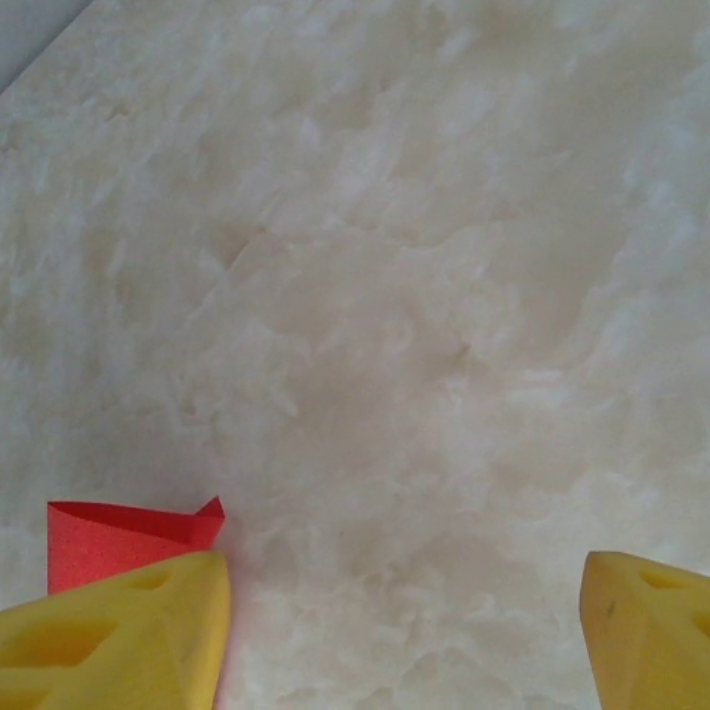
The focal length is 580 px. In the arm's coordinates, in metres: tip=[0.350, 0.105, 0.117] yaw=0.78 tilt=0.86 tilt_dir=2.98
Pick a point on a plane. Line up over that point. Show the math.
Plane: pixel (122, 536)
Spot straight below the gripper: (598, 532)
Error right in the image ~ -0.193 m
Error up in the image ~ -0.006 m
Image right, in the arm's axes = (cos(yaw), sin(yaw)) = (cos(0.78), sin(0.78)) = (0.711, 0.703)
Image up, in the arm's axes = (-sin(yaw), cos(yaw)) = (-0.703, 0.711)
Move = error right * image right + error up * image up = -0.193 * (0.711, 0.703) + (-0.006) * (-0.703, 0.711) = (-0.133, -0.140) m
New position = tip + move = (0.350, 0.105) + (-0.133, -0.140) = (0.217, -0.035) m
Length of the move = sqrt((-0.133)**2 + (-0.140)**2) = 0.193 m
Already lined up (within 0.02 m)? 0.193 >= 0.02, so no
